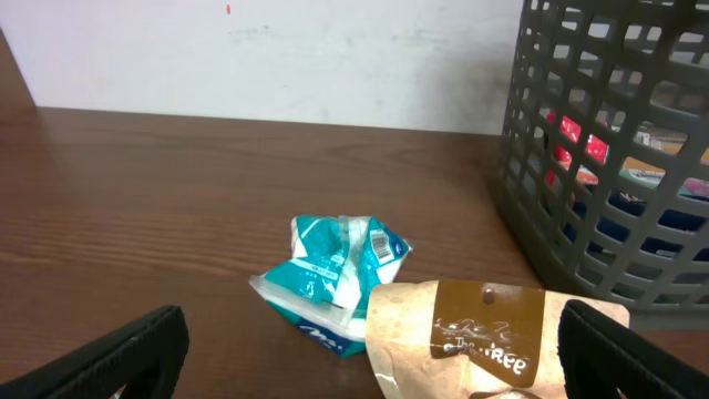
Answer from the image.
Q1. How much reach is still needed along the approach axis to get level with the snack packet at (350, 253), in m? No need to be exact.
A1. 0.15 metres from the fingertips.

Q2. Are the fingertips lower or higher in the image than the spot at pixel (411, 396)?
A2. In the image, the fingertips appear higher than the spot at pixel (411, 396).

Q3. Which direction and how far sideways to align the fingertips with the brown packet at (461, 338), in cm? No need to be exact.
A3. For the brown packet at (461, 338): 7 centimetres to the right.

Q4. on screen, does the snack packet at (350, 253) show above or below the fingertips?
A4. The snack packet at (350, 253) appears above the fingertips in the image.

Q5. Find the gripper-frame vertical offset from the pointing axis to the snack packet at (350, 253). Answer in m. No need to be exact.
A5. The gripper's vertical error to the snack packet at (350, 253), expressed in its own frame, is 0.08 metres down.

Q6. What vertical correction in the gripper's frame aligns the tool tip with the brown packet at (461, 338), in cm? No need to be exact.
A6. The gripper's vertical error to the brown packet at (461, 338), expressed in its own frame, is 11 centimetres down.

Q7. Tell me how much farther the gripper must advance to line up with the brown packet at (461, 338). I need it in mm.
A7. About 95 millimetres.

